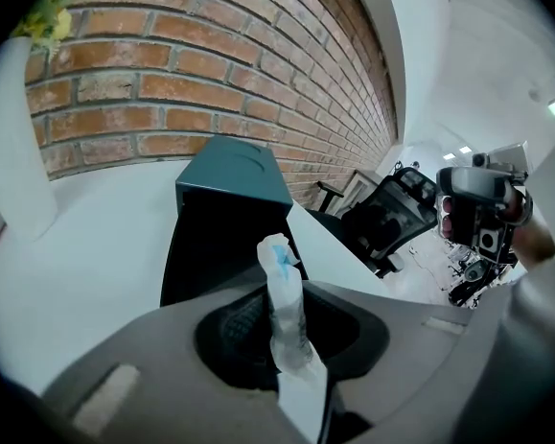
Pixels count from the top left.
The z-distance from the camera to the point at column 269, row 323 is 3 inches.
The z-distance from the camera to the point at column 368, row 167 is 63 inches.
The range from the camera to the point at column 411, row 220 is 31 inches.
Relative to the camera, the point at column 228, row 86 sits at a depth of 10 inches.
